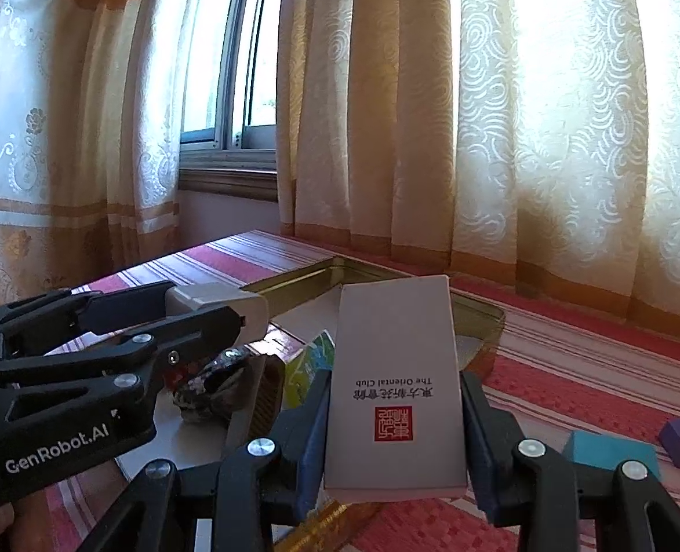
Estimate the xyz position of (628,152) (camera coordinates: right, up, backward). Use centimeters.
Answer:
(30.7, 14.2, -27.7)

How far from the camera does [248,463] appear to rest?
7.3 cm

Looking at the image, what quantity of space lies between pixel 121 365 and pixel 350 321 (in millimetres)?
79

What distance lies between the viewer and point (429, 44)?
372 mm

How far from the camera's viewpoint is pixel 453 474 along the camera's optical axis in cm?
8.1

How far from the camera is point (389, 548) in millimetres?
138

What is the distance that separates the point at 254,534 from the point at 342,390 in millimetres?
58

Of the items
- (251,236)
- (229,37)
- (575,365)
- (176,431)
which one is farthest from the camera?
(229,37)

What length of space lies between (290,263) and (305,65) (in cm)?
33.2

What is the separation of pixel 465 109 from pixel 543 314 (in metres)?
0.267

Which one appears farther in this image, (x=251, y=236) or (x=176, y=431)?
(x=251, y=236)

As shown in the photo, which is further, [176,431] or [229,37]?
[229,37]

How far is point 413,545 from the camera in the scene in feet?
0.455

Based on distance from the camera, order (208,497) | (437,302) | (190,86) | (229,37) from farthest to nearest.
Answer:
(190,86)
(229,37)
(437,302)
(208,497)

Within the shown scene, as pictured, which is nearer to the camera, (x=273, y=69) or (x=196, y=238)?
(x=273, y=69)

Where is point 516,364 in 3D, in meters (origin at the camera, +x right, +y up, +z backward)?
(0.157, -0.080, -0.285)

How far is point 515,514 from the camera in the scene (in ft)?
0.189

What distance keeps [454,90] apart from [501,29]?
10.4 centimetres

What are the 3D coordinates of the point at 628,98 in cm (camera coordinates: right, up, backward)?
(30.0, 20.1, -25.3)

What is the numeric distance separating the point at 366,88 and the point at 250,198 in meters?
0.383

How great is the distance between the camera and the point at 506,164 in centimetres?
37.3

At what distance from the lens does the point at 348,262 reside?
0.380 metres

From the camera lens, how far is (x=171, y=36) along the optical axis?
27.16 inches
